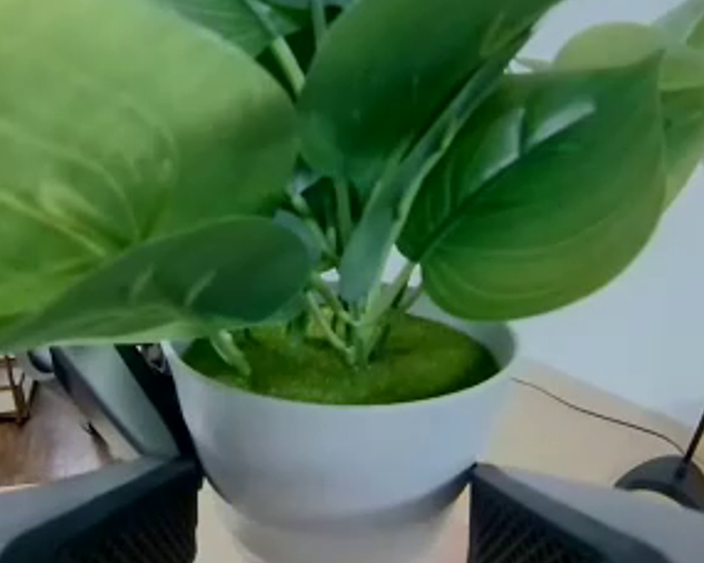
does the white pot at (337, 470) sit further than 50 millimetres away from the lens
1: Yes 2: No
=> 1
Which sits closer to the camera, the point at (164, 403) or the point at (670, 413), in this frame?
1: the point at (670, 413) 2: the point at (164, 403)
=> 2
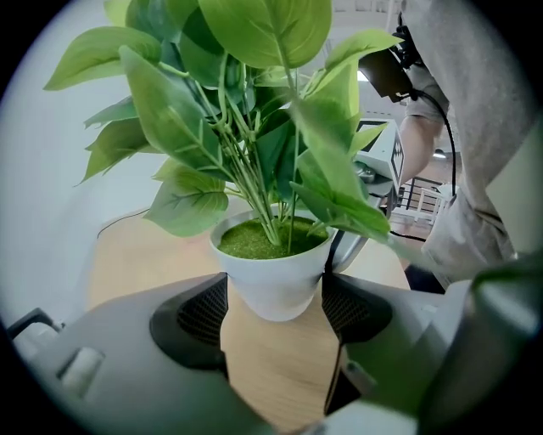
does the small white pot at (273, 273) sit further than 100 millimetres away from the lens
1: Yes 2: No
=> 2
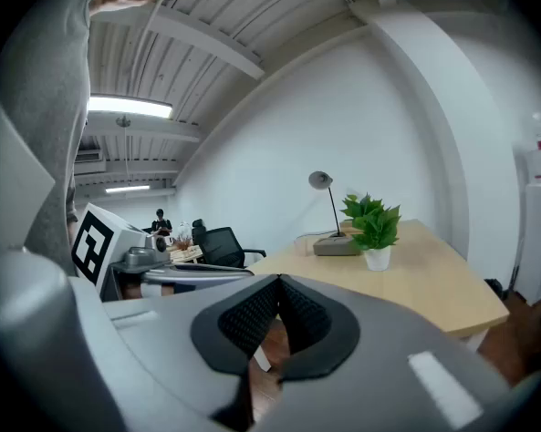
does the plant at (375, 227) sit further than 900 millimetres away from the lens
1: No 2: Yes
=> 1
